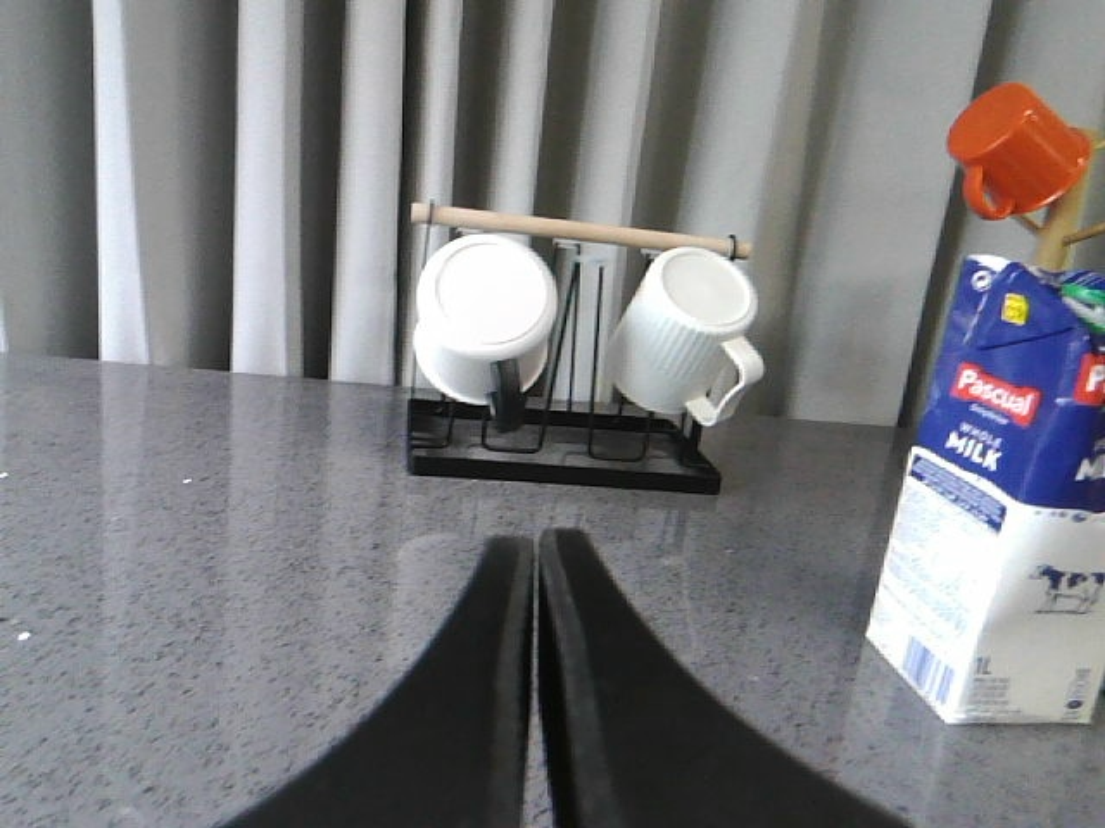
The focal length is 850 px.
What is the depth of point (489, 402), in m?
0.56
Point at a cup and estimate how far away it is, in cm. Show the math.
Pixel: (677, 340)
Edge pixels: (656, 411), (736, 265)
Apparent size = √((736 - 656)² + (411 - 265)²) = 166 px
Real size ≈ 11.4 cm
Distance from the camera = focal length · real size / apparent size = 850 · 11.4 / 166 = 58.4 cm
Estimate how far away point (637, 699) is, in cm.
7.4
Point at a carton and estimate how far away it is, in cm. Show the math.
Pixel: (988, 613)
Edge pixels: (985, 257), (985, 721)
Apparent size = 721 - 257 = 464 px
Real size ≈ 20.4 cm
Distance from the camera = focal length · real size / apparent size = 850 · 20.4 / 464 = 37.4 cm
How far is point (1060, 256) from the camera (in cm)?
64.4
